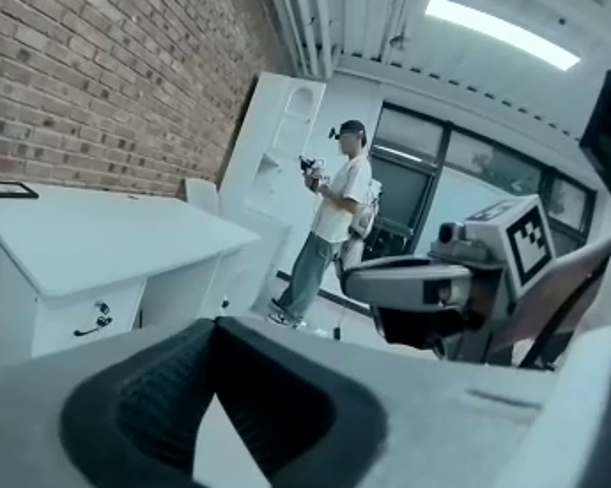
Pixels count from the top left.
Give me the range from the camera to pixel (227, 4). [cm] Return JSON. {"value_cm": 97.0}
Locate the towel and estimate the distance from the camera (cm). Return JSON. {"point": null, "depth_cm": null}
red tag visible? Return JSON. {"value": false}
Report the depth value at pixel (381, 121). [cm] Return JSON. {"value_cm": 315.6}
